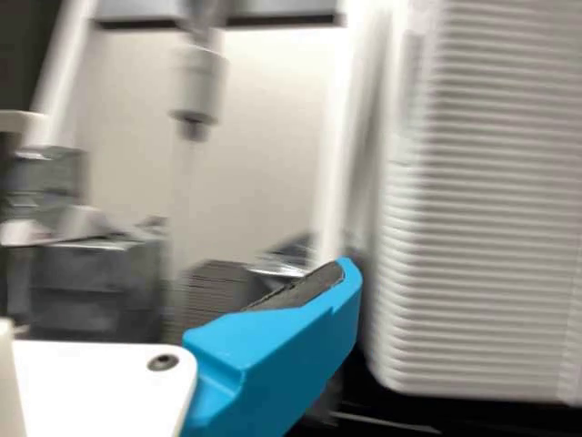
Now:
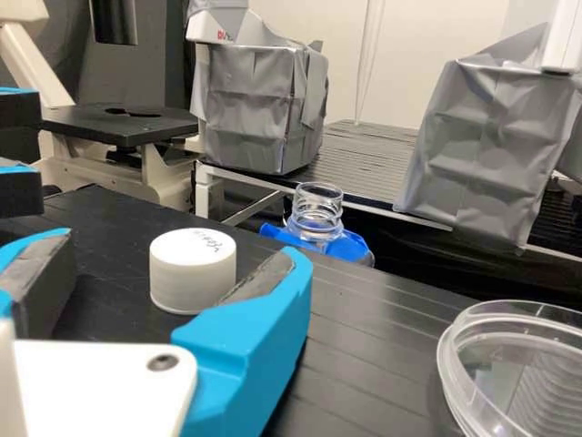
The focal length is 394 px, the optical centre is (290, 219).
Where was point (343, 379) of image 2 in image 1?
out of view
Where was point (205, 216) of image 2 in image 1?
hidden
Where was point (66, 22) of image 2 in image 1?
out of view
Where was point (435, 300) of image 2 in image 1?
out of view
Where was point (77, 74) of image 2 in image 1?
out of view
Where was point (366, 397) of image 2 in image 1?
out of view
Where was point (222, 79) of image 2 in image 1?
[47, 276]
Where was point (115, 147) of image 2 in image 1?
out of view
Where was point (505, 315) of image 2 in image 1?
out of view
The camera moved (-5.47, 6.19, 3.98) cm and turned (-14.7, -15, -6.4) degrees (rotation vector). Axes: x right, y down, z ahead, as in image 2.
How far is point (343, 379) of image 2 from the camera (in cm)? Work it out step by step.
Match in image 1: out of view, so can't triangulate
Depth ≈ 14.5 cm
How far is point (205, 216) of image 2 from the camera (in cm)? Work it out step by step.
Match in image 1: hidden, so can't triangulate
Depth ≈ 44.4 cm
